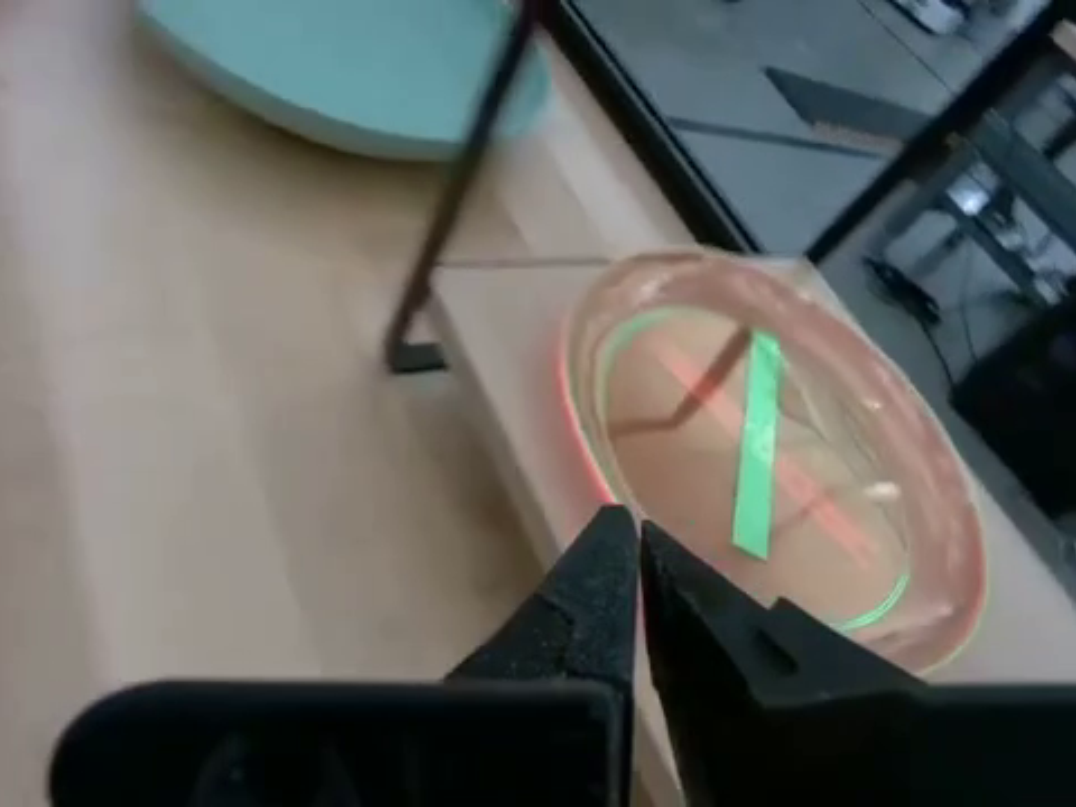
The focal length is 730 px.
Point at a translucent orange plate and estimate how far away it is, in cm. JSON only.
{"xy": [763, 436], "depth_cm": 24.4}
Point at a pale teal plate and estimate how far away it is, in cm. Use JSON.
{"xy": [359, 70], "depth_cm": 34.1}
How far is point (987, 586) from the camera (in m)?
0.249
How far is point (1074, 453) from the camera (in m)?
2.001
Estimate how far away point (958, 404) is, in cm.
224.8
